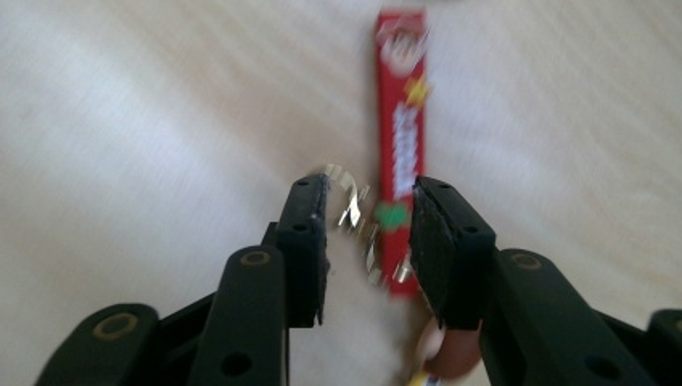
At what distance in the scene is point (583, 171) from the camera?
0.513 ft

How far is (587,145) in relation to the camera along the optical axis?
15.5cm

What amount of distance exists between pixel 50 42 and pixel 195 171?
0.221 feet

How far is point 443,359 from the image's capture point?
155 mm

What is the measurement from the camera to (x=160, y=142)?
0.136 meters

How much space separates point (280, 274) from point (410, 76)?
101mm

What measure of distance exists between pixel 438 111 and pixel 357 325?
0.099 m

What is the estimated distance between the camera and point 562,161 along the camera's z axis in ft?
0.507

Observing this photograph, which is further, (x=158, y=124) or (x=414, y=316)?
(x=414, y=316)

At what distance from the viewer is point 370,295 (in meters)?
0.155

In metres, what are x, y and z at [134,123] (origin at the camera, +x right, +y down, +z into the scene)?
(-0.079, -0.027, 0.134)

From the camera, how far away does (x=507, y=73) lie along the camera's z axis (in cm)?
14.5

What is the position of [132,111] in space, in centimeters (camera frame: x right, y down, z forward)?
(-7.9, -3.1, 13.3)

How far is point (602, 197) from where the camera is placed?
0.523ft

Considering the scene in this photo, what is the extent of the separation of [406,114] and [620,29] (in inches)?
3.95

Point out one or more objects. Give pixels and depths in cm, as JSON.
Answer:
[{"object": "silver metal clip", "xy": [348, 182], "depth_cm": 14.6}]

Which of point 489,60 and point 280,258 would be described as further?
point 489,60

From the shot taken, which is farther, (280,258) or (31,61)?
(31,61)
